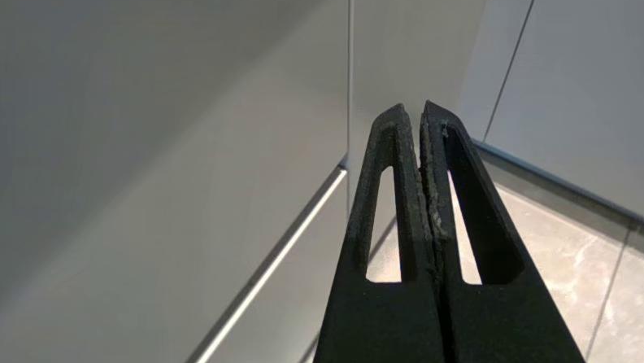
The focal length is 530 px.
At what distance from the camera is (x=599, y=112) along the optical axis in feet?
2.431

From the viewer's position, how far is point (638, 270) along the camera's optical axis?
905 mm

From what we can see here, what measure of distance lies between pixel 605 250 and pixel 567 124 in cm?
28.4

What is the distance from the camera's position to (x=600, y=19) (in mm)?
630

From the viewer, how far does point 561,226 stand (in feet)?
3.128

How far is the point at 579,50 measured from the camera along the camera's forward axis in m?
0.680

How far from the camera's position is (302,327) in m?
0.652

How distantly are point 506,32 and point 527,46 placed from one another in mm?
37

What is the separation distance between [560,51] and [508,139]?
0.219 meters

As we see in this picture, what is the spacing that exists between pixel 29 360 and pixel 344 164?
0.316 metres

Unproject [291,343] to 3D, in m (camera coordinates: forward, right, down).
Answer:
(0.652, -0.035, 0.194)

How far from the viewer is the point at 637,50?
63.3cm

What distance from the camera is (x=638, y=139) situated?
73.8 centimetres

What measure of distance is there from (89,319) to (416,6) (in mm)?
359

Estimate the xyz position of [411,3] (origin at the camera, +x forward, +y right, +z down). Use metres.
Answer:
(0.455, 0.081, -0.159)

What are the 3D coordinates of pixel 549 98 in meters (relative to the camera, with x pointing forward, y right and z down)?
(0.773, 0.349, -0.126)

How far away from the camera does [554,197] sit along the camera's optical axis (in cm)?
98.3
